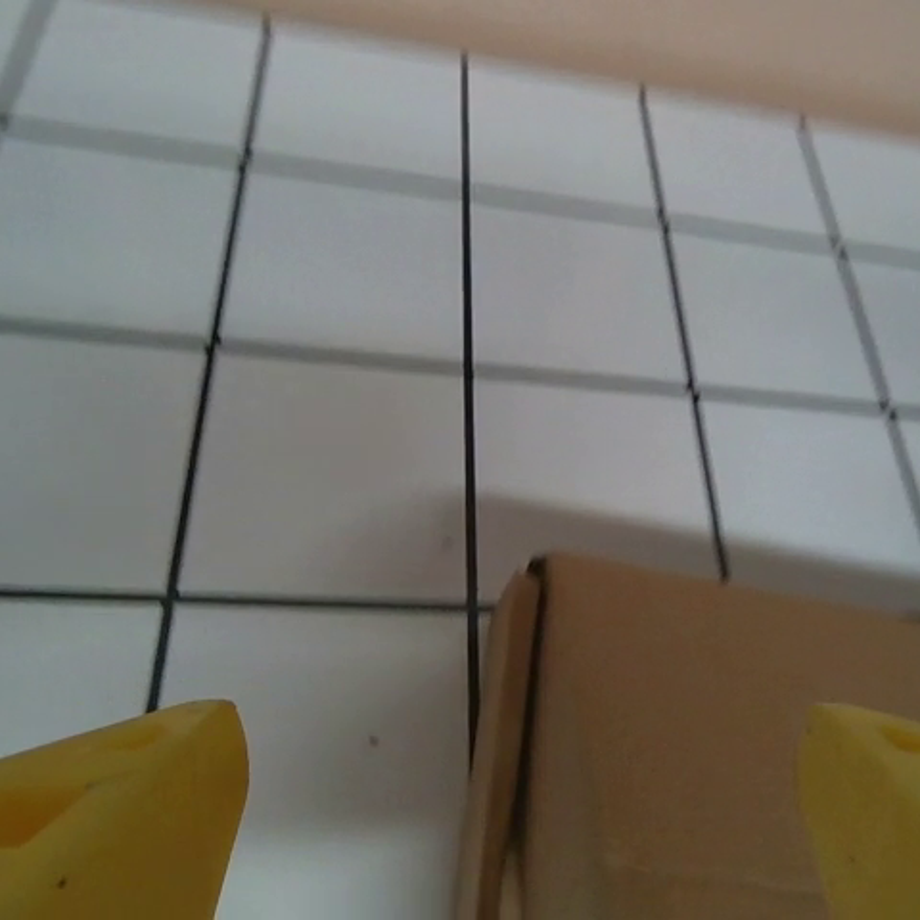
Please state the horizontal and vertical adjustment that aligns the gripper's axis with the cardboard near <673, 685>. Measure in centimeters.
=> Right 4.5 cm and down 8.0 cm
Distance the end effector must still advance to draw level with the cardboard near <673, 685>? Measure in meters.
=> ~0.097 m
